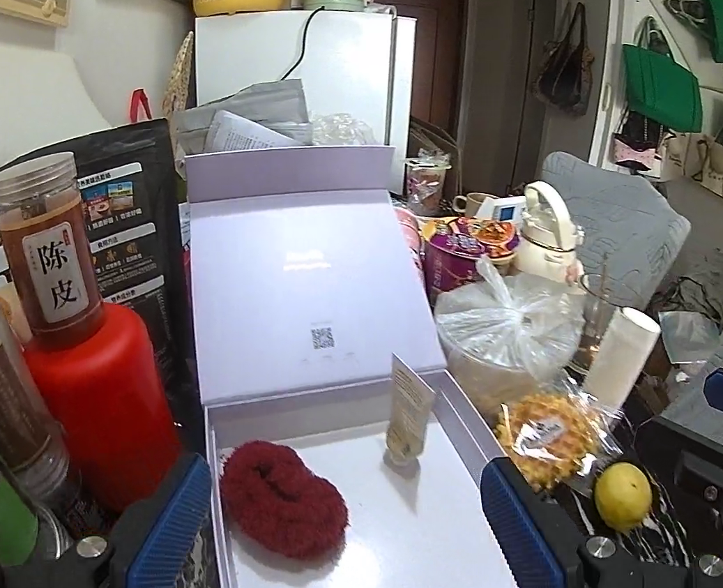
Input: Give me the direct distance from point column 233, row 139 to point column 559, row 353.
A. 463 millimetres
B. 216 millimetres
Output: A
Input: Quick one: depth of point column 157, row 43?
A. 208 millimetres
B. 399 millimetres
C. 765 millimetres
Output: C
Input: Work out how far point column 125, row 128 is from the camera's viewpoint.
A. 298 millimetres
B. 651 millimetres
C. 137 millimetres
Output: A
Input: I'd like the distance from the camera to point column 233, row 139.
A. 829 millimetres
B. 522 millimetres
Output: B
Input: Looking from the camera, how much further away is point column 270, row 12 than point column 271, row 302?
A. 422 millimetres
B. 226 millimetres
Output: A
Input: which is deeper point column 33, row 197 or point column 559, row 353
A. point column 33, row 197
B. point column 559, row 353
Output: B
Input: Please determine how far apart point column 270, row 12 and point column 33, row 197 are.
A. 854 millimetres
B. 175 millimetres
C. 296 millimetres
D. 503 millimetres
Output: A
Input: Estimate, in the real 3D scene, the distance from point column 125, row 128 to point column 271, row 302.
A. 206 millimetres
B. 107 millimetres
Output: A
